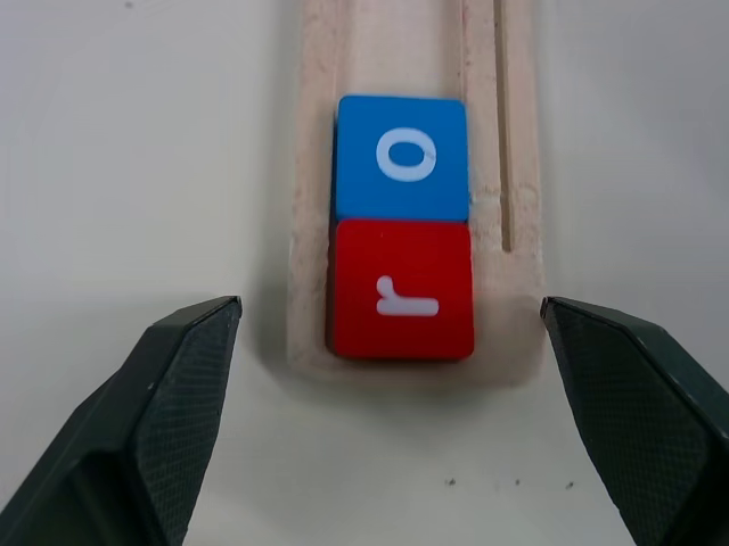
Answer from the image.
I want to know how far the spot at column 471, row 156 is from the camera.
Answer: 10.7 cm.
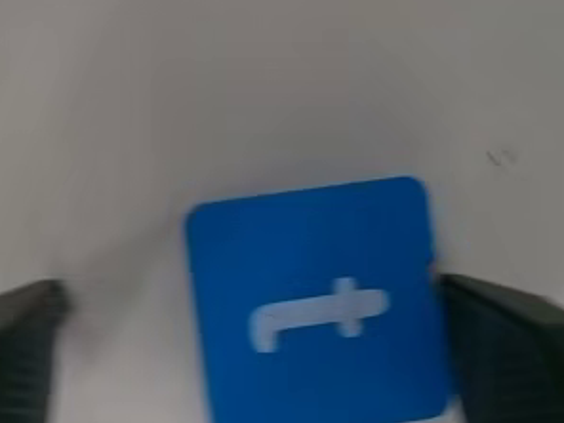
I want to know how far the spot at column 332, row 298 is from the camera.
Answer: 9.5 cm.
